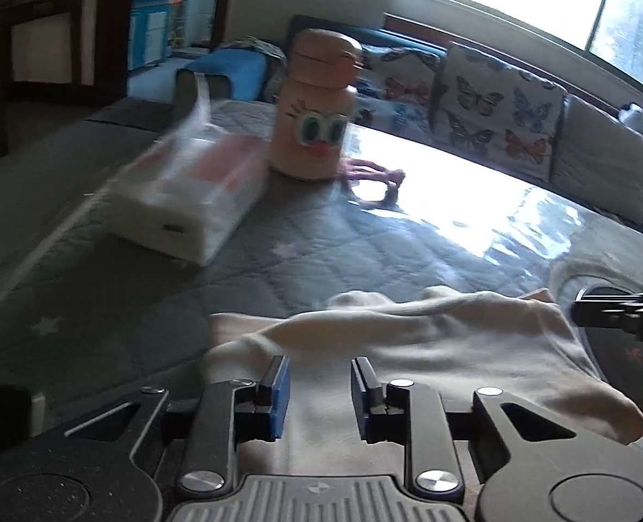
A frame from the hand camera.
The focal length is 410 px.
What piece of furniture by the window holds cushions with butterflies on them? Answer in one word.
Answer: Sofa
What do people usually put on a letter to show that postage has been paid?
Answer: A postage stamp
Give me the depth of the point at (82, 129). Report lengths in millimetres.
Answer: 1957 mm
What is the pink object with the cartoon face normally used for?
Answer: It is normally used for carrying and drinking liquids.
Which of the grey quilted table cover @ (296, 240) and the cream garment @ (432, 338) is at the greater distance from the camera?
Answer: the grey quilted table cover
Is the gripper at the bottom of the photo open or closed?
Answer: It is open
